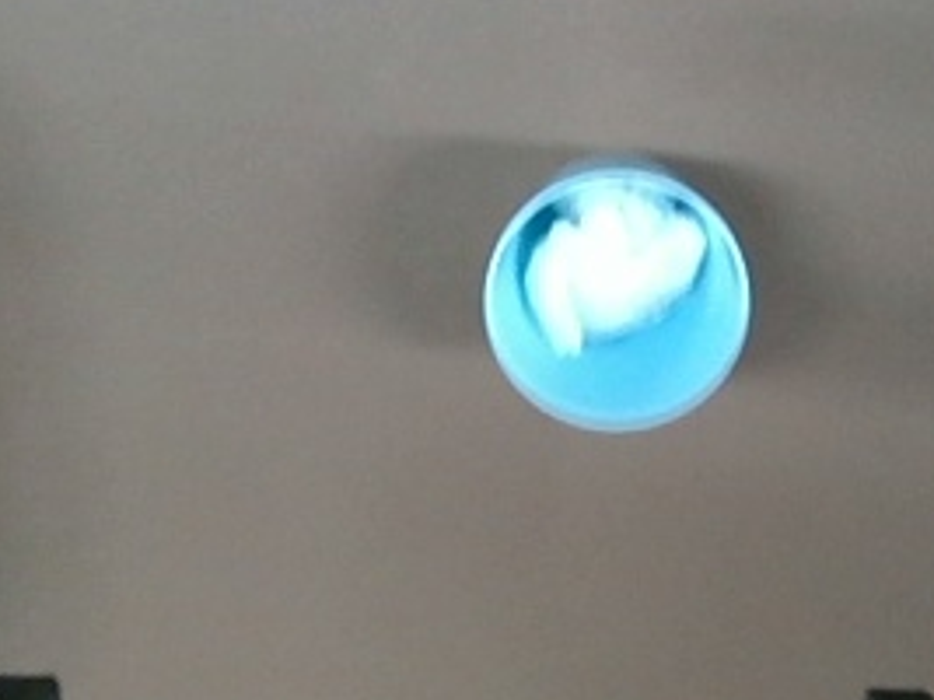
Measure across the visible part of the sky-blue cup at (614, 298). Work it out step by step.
Physical size ~ 8.7 cm
Edge pixels: (523, 207), (711, 395)
Size in pixels = sqrt((711 - 523)**2 + (395 - 207)**2) = 266 px
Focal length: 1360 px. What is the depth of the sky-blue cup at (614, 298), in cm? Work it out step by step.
Distance from the camera = focal length * physical size / size in pixels = 1360 * 8.7 / 266 = 44.5 cm
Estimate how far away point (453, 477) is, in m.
0.501
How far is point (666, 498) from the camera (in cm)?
50.0
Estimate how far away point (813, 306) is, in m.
0.478
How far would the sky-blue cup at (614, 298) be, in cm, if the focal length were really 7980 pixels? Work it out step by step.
Distance from the camera = focal length * physical size / size in pixels = 7980 * 8.7 / 266 = 261.0 cm
